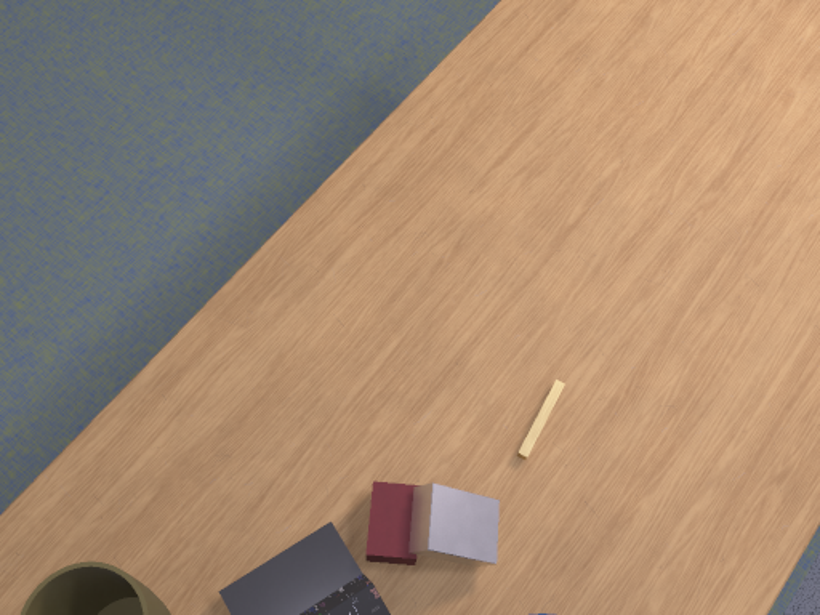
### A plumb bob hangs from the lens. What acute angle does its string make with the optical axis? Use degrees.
about 24 deg

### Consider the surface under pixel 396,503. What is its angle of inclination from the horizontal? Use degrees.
about 0 deg

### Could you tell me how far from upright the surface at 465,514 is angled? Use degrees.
about 56 deg

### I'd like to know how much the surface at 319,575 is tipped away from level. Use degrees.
about 0 deg

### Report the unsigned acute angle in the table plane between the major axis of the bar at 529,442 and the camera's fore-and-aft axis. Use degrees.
about 25 deg

